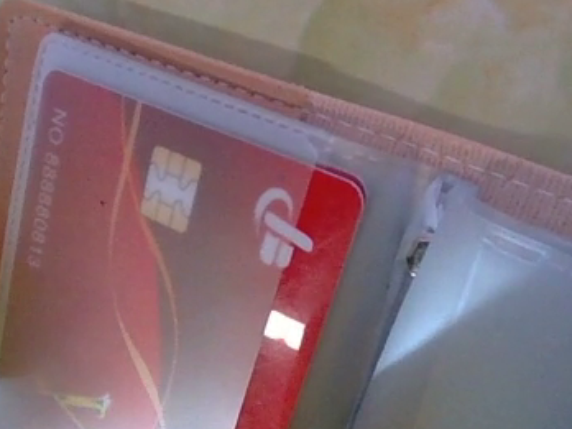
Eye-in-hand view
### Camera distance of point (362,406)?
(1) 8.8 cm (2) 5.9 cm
(1) 8.8 cm

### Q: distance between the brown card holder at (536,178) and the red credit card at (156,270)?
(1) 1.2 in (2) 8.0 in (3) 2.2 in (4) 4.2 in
(3) 2.2 in

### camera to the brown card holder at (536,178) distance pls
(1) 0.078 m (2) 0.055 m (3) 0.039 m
(1) 0.078 m

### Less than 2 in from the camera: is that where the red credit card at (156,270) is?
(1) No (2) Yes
(1) No

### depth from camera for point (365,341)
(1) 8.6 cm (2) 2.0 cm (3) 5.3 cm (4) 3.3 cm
(1) 8.6 cm

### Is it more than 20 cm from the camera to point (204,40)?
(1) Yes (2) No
(2) No

